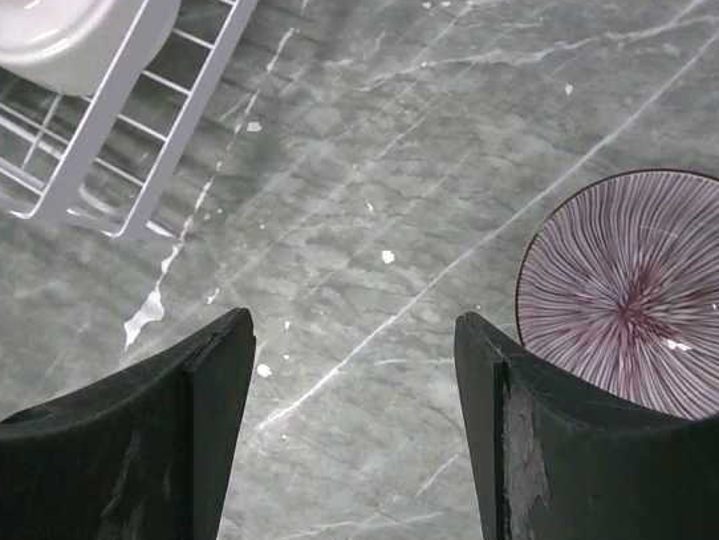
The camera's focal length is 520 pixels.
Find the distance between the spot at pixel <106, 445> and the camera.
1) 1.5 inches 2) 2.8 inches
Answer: 2
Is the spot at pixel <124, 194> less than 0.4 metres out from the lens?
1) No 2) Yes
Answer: 2
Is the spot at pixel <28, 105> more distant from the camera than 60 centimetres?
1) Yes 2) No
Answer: 2
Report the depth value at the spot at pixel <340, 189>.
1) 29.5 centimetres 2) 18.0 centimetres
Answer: 1
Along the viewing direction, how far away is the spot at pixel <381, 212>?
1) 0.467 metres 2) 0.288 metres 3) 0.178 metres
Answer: 2
